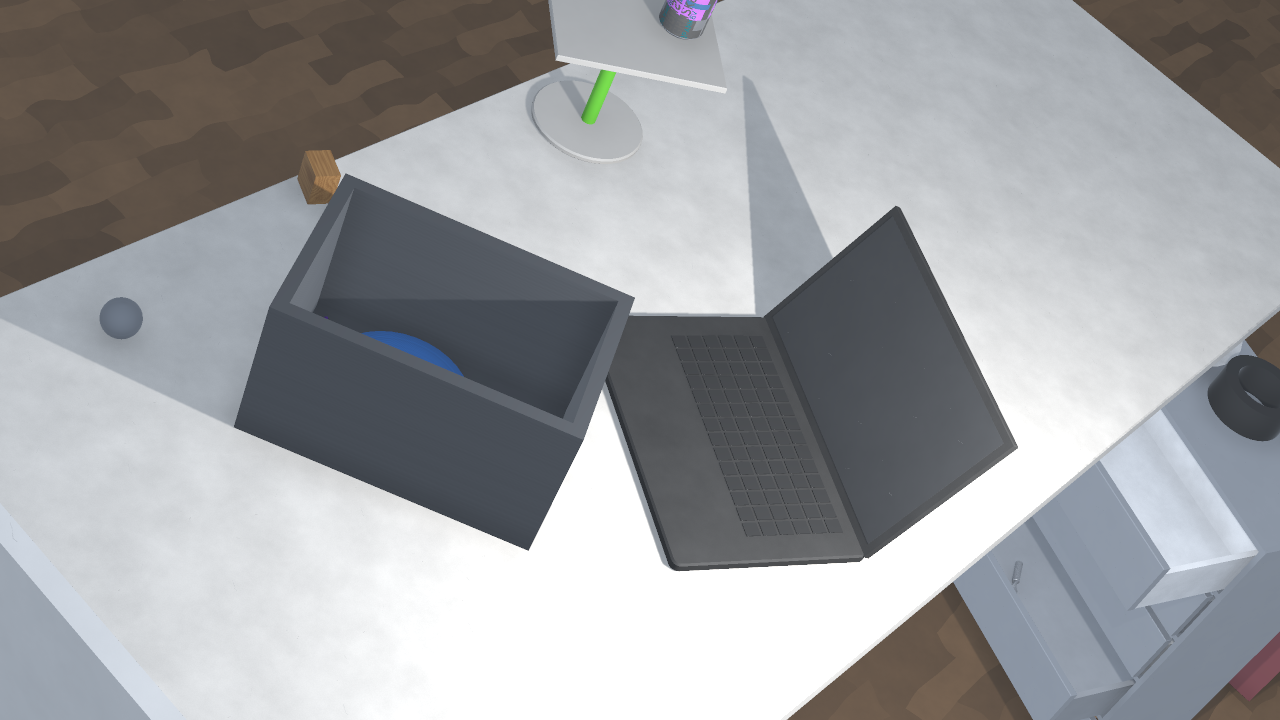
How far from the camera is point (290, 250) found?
2009mm

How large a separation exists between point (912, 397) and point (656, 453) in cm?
26.7

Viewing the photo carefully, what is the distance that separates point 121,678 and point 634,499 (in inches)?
26.78

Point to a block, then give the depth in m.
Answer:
[318, 176], 2.034 m

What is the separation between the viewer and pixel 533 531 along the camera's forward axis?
1.835 metres

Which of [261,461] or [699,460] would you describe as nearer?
[261,461]

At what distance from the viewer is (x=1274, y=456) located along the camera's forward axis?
2.646 metres

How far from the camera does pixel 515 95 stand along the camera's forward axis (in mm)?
2295

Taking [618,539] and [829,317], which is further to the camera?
[829,317]

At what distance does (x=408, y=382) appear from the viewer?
1.740 m

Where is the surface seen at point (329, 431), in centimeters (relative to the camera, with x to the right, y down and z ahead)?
(-28.7, 6.6, 180.7)

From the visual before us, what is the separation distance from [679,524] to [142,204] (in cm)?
139.7

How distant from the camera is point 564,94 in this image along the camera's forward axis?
2.314 meters

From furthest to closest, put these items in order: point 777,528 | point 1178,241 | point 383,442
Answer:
point 1178,241 > point 777,528 > point 383,442

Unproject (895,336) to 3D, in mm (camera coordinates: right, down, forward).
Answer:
(265, -24, 2030)

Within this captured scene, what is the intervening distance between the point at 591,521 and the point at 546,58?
1.812 metres

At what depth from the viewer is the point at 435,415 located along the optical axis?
176.0 centimetres

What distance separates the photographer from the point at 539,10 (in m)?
3.657
